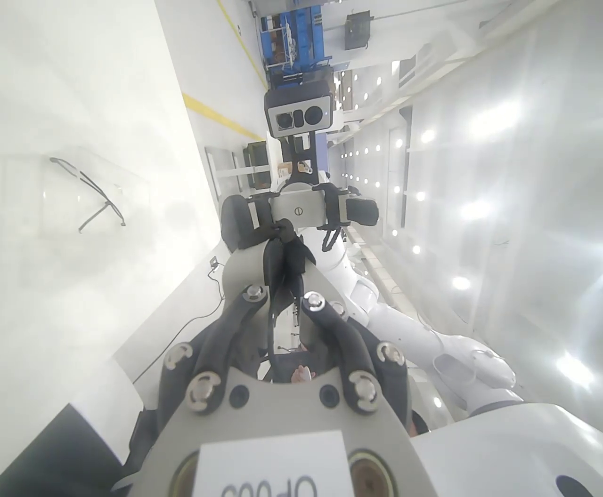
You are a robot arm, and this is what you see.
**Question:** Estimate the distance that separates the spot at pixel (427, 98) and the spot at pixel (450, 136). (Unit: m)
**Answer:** 1.20

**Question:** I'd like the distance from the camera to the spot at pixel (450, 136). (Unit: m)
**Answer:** 4.37

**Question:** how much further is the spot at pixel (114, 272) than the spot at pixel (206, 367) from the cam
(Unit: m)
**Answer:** 0.22

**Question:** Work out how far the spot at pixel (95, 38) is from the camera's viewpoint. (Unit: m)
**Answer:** 0.28

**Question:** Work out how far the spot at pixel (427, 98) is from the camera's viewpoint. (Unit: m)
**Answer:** 4.80

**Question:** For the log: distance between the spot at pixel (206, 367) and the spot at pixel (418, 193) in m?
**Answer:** 6.21

